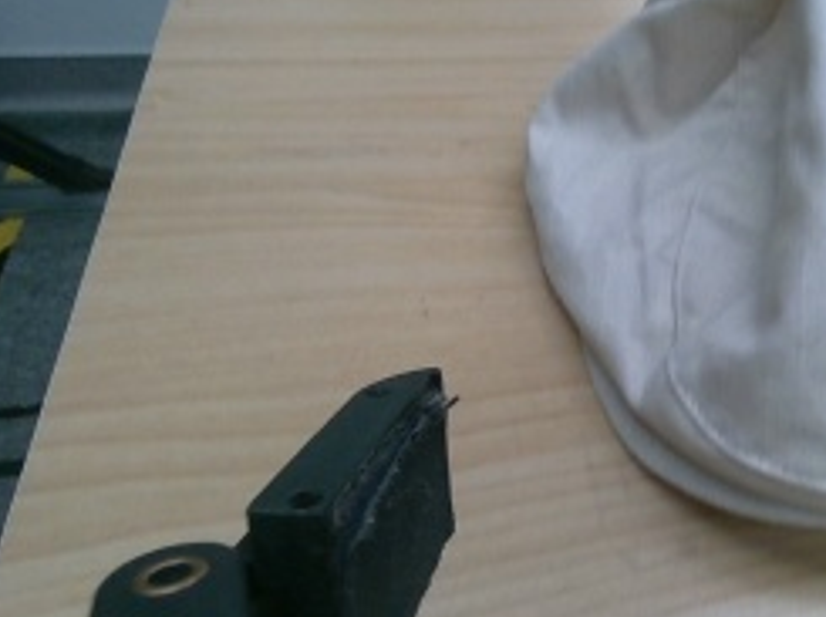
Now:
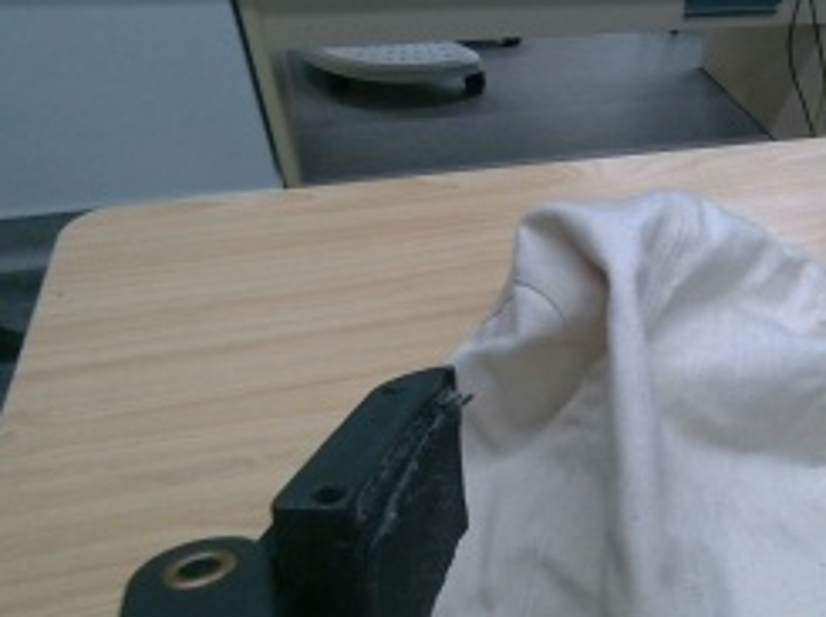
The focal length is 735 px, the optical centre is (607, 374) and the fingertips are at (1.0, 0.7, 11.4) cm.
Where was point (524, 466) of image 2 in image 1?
[670, 149]
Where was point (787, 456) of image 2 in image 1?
out of view
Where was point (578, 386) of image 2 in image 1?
[735, 66]
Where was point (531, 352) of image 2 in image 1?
[696, 13]
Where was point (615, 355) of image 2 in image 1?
[809, 6]
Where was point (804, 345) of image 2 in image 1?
out of view
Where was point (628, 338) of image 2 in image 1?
out of view
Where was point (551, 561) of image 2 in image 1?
[708, 206]
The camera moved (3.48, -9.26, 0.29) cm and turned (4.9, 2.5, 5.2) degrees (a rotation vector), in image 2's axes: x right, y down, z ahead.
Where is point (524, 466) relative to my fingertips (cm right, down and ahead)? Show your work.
Match in image 1: (670, 149)
Lens distortion: small
Corrected for the turn = (670, 149) rotated by (-4.9, -2.5, -5.2) degrees = (619, 213)
Disparity in y = 213 − 466 = -253 px
Pixels from centre = 213 − 374 = -161 px
Depth = (focal length × move down − pixels from centre × move ahead) / disparity = (735 × (-9.26) − (-161) × 0.29) / (-253) = (-6806.1 − (-46.69)) / (-253) = -6759.41 / (-253) = 26.7 cm
Right of the camera = (x − centre x) × depth / focal length = (524 − 607) × 26.7 / 735 = -3.0 cm
Down from the camera = (y − centre y) × depth / focal length = (466 − 374) × 26.7 / 735 = 3.3 cm
Offset = (right, down, depth) − fingertips = (-3.0, 3.3, 26.7) − (1.0, 0.7, 11.4) = (-4.0, 2.6, 15.3) cm
Would the fingertips close on that exact spot? no
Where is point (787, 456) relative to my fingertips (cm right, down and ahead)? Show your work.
Match in image 1: out of view, so can't triangulate
Depth by eye ≈ 26.6 cm
Right of the camera = (x − centre x) × depth / focal length = (787 − 607) × 26.6 / 735 = 6.5 cm
Down from the camera = (y − centre y) × depth / focal length = (456 − 374) × 26.6 / 735 = 3.0 cm
Offset = (right, down, depth) − fingertips = (6.5, 3.0, 26.6) − (1.0, 0.7, 11.4) = (5.5, 2.3, 15.2) cm
Would the fingertips close on that exact spot? no
